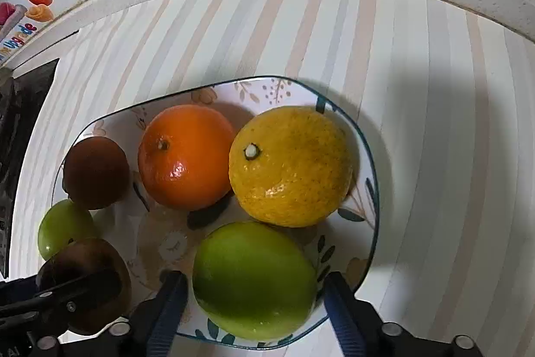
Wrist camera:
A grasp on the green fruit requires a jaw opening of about 5.6 centimeters.
